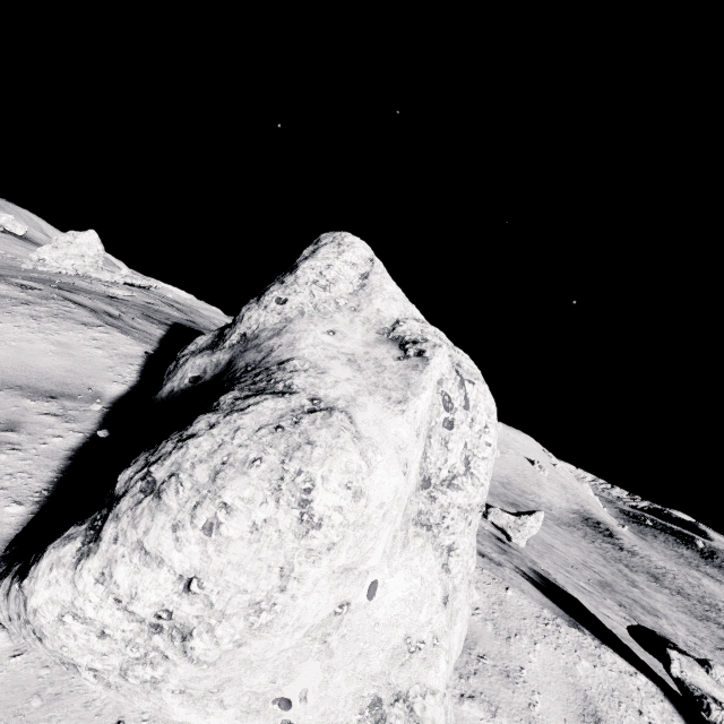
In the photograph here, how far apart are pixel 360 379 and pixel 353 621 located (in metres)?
1.12

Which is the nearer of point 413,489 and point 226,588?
point 226,588

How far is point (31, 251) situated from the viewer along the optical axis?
25.7 meters

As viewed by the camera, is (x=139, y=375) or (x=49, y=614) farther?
(x=139, y=375)

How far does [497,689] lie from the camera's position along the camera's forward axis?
2.49 m

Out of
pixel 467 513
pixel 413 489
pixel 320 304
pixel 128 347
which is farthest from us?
pixel 128 347

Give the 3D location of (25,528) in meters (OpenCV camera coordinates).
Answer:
(-2.00, 0.99, 2.15)

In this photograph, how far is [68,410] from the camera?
11.7 ft

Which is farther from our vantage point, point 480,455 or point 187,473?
point 480,455

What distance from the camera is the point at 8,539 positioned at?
2051mm

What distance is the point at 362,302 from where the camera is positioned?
261 centimetres

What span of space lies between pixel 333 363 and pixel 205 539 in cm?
107

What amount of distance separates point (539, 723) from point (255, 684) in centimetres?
213

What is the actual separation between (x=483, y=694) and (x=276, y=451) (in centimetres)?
240

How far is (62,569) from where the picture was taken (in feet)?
4.27

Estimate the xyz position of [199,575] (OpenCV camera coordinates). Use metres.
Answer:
(-0.54, 0.71, 1.20)

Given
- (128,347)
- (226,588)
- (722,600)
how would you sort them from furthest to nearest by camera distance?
(722,600)
(128,347)
(226,588)

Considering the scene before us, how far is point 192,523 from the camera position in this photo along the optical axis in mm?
1229

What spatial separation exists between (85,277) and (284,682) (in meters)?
22.5

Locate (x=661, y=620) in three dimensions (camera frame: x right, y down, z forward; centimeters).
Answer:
(3063, 2646, 3706)

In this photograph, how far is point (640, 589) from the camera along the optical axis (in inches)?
2010

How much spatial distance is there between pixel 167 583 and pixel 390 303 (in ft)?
6.56

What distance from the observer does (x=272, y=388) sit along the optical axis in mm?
1776
